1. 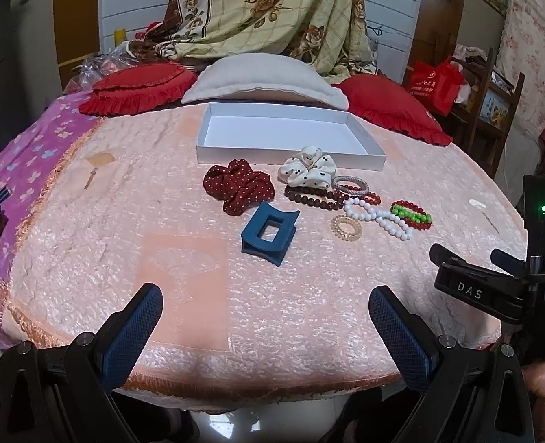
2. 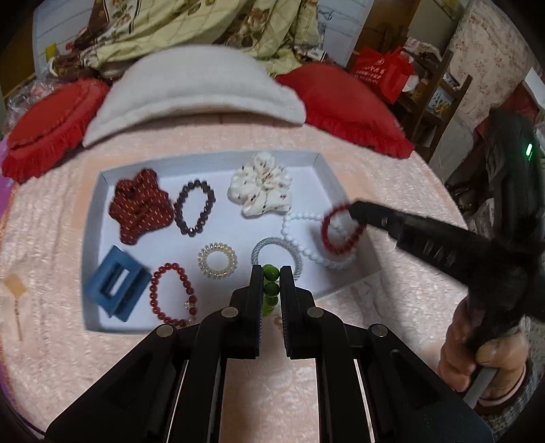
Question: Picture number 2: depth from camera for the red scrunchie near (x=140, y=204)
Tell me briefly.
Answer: Maybe 8.2 in.

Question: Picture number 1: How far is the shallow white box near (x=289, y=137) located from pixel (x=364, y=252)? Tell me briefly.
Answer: It's about 11.2 in.

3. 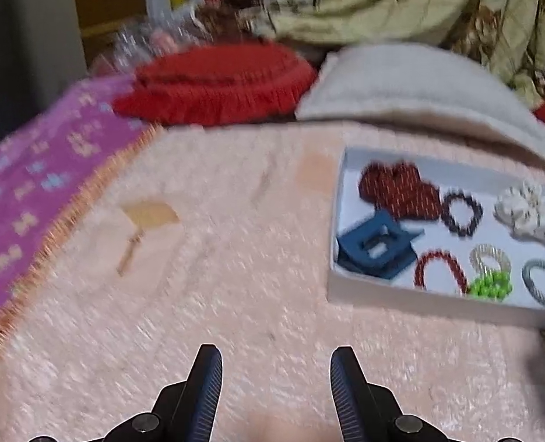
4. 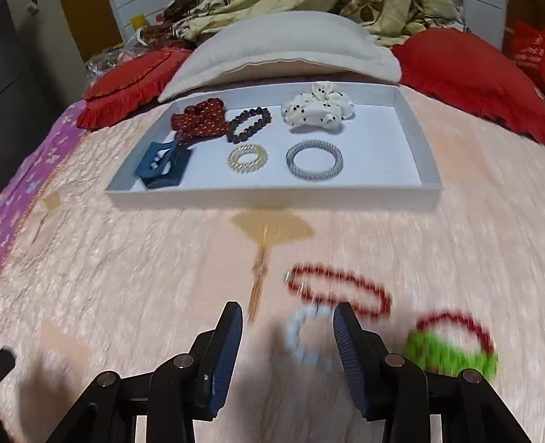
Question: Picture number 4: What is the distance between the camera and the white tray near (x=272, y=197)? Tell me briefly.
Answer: Looks like 8.8 in.

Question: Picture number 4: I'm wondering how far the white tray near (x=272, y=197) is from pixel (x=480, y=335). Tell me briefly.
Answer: My estimate is 7.7 in.

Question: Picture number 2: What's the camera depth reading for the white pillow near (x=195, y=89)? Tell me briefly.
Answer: The depth is 11.2 in.

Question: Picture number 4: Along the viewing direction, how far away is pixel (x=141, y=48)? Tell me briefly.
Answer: It's about 29.6 in away.

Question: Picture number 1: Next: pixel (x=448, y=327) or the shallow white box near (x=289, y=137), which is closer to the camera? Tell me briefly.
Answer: Pixel (x=448, y=327), it seems.

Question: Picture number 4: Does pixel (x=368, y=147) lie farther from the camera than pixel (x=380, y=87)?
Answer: No.

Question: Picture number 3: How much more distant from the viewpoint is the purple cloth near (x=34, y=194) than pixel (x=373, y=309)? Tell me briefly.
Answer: 6.3 in behind.

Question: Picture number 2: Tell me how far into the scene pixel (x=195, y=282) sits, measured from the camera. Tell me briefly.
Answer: The camera is 8.0 in from pixel (x=195, y=282).

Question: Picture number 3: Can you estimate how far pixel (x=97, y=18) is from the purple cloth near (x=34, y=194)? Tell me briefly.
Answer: roughly 44.6 in

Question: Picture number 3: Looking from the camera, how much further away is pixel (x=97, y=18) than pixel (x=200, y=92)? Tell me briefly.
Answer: About 24.9 in.

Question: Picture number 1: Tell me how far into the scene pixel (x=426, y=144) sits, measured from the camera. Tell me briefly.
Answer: About 23.2 in from the camera.

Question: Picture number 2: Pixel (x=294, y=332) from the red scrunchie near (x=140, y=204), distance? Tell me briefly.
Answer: Roughly 8.6 in in a straight line.

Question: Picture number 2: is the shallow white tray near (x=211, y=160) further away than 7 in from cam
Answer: Yes.

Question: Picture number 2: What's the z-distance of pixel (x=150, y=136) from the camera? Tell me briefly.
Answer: About 11.9 in.

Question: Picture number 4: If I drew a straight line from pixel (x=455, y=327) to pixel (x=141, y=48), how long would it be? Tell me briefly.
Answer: Straight line: 44.5 in.

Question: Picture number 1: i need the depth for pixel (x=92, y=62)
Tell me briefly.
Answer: 26.0 in or so.

